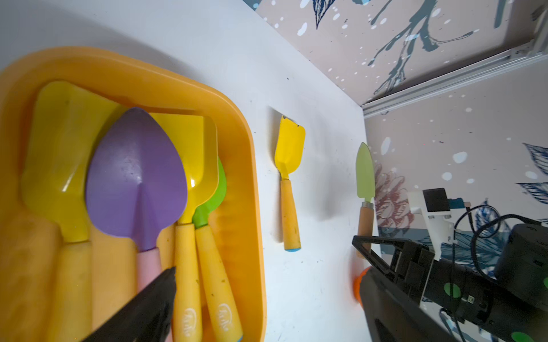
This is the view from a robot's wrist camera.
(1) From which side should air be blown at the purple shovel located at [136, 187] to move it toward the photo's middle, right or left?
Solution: Left
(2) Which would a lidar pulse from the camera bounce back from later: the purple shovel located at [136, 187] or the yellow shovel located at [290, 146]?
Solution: The yellow shovel
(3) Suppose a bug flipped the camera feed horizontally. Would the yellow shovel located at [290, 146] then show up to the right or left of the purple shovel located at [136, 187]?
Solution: Left
